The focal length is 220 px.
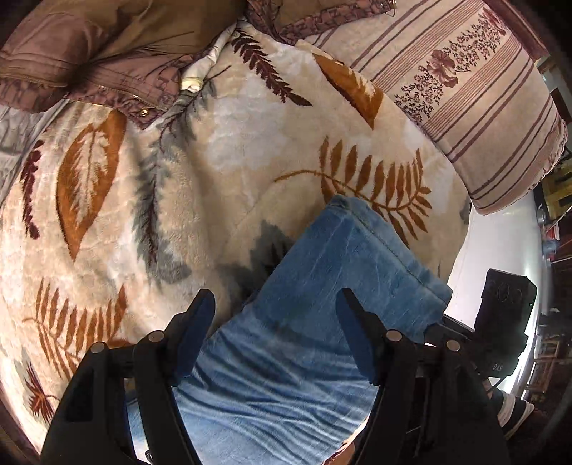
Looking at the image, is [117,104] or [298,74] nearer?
[117,104]

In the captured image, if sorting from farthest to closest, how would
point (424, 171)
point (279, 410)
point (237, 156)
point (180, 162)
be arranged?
point (424, 171) → point (237, 156) → point (180, 162) → point (279, 410)

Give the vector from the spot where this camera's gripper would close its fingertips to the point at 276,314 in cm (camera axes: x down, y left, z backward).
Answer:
(2.0, -0.2, -1.2)

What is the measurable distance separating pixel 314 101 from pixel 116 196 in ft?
0.792

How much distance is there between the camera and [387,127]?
22.0cm

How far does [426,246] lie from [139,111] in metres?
0.363

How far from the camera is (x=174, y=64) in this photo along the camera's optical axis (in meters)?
0.170

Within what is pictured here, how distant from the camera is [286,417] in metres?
0.131

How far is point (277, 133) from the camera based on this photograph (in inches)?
8.01

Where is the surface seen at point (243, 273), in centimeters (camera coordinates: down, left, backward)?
(3.2, 2.5, -17.5)

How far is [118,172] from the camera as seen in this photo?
0.174 meters

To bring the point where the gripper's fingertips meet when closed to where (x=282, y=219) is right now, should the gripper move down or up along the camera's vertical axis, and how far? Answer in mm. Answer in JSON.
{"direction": "up", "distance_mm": 47}

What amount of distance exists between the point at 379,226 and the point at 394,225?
0.067 metres

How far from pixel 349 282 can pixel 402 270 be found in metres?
0.048

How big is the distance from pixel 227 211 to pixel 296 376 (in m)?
0.144

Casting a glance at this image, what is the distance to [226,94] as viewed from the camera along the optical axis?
0.688ft

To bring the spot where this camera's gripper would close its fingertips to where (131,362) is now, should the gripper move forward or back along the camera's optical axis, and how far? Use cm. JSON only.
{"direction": "back", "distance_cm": 7.2}

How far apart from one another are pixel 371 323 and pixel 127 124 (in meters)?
0.283

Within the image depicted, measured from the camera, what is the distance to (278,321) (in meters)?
0.142

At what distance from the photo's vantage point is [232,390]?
0.125 metres

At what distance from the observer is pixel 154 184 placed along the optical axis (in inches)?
6.49

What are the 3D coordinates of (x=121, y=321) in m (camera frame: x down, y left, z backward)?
(0.076, 0.133, -0.147)

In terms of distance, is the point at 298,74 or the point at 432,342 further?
the point at 298,74

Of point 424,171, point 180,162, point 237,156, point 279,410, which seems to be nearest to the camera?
point 279,410

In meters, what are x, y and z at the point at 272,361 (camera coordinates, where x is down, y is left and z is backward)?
(0.090, 0.001, -0.136)

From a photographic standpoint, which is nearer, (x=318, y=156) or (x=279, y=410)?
(x=279, y=410)

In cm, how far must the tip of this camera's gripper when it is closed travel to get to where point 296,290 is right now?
2.1
